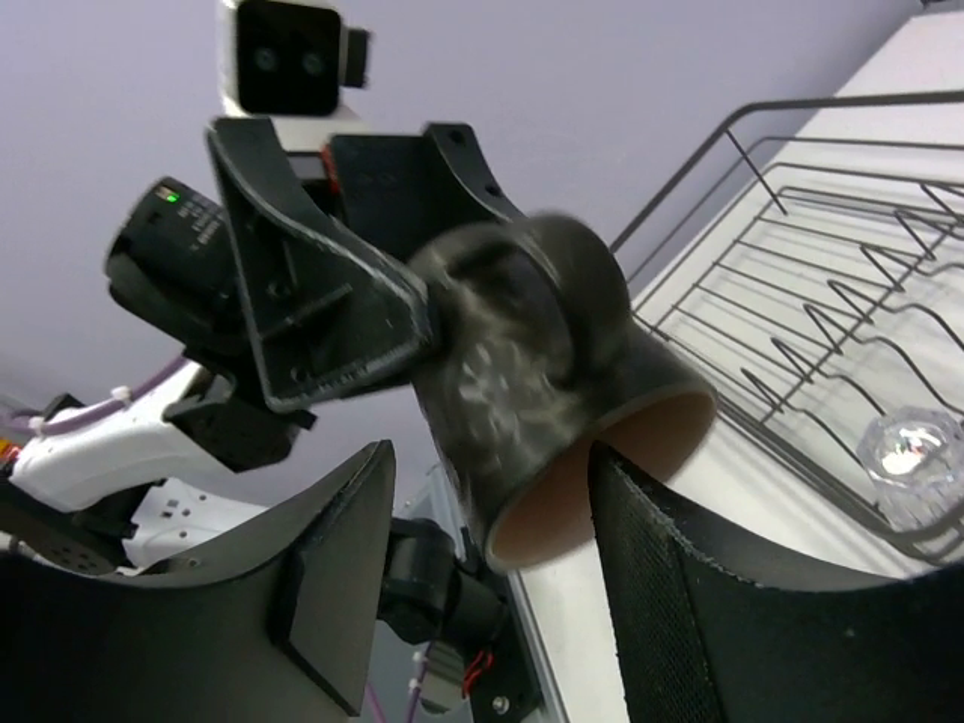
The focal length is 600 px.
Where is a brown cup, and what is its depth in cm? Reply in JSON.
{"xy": [547, 368], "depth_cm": 12.7}
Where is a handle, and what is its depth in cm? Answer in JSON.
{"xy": [583, 277], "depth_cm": 11.7}
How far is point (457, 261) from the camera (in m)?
0.14
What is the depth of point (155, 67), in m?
0.55
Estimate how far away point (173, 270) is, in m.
0.26
